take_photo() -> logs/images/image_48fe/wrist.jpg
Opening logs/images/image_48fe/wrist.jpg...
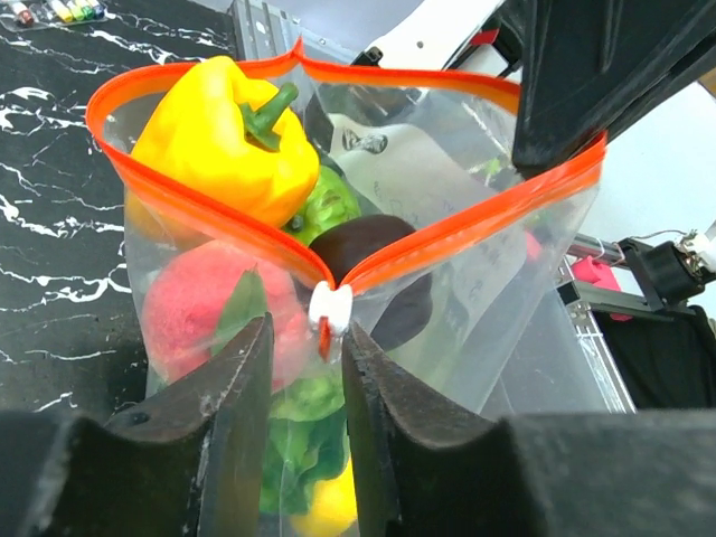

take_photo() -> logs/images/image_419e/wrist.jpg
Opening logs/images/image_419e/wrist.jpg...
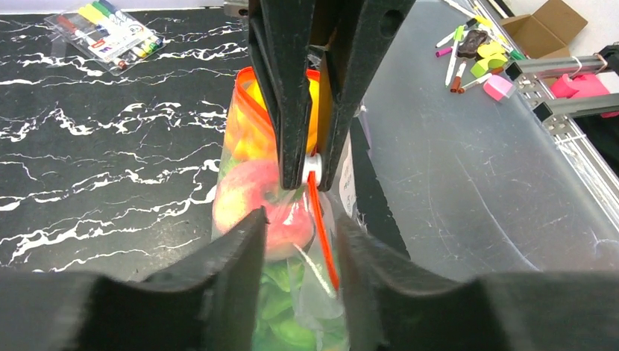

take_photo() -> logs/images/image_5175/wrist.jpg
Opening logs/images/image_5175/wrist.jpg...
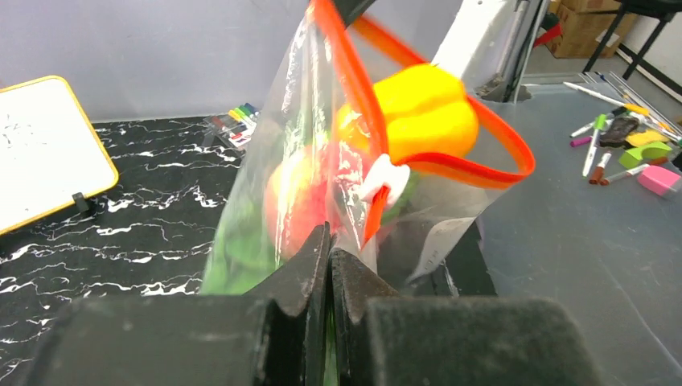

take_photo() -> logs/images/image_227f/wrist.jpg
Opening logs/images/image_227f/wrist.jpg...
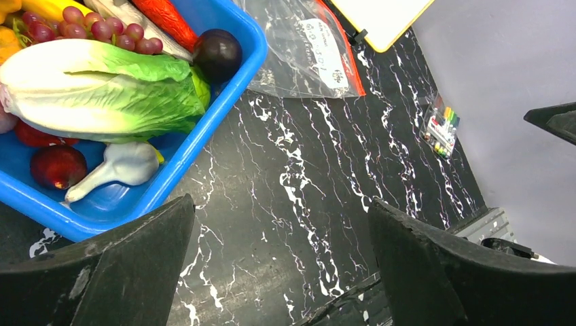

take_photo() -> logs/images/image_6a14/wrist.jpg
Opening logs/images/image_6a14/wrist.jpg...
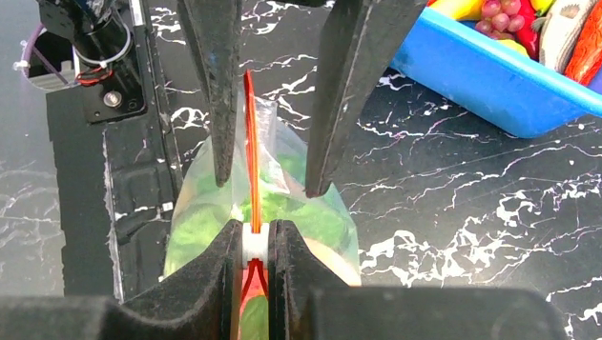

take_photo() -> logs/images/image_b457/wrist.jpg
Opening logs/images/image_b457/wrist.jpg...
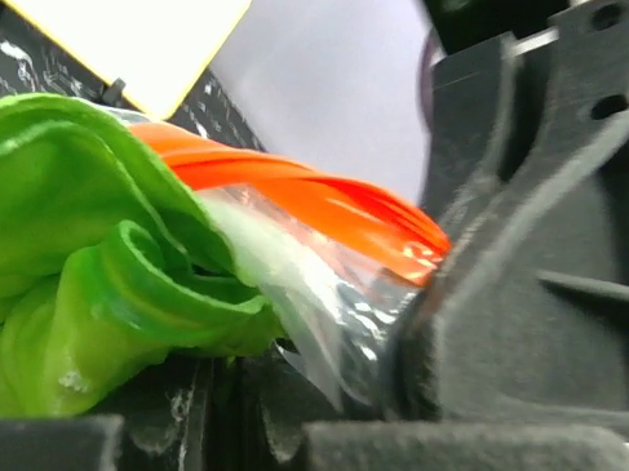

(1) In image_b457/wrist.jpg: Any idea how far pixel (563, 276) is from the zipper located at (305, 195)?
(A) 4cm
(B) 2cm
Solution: (A) 4cm
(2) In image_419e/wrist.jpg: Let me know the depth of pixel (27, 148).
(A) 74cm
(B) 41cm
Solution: (B) 41cm
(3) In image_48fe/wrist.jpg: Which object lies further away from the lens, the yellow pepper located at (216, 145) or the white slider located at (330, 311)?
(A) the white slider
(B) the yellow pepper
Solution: (B) the yellow pepper
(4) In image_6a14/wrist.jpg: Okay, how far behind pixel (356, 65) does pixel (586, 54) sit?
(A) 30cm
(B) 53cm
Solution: (A) 30cm
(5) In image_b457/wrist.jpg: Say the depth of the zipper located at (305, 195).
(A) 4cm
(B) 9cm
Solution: (B) 9cm
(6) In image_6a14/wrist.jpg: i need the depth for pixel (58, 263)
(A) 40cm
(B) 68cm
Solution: (A) 40cm
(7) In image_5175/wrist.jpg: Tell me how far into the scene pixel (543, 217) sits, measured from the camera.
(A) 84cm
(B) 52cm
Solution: (B) 52cm
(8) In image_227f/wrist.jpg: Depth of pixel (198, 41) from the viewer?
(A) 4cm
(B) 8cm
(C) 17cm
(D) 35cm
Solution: (D) 35cm
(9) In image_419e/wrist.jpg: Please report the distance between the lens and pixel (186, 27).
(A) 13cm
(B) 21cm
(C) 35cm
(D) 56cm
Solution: (D) 56cm
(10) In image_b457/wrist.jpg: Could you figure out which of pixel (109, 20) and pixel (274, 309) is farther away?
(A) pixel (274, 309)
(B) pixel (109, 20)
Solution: (B) pixel (109, 20)
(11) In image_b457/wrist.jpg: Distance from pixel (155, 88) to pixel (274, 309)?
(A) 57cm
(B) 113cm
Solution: (A) 57cm
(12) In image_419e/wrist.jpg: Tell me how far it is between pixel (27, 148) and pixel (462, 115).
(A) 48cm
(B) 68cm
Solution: (B) 68cm
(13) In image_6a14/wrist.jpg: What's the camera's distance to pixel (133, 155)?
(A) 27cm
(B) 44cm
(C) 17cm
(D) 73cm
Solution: (B) 44cm
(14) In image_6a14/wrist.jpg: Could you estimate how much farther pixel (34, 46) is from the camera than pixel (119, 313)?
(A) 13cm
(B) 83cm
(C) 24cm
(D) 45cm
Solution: (D) 45cm
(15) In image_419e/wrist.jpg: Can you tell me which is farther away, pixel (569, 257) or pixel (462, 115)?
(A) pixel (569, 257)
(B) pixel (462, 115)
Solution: (B) pixel (462, 115)
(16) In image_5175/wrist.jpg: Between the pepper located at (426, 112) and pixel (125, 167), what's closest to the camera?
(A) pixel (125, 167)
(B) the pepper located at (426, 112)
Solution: (B) the pepper located at (426, 112)
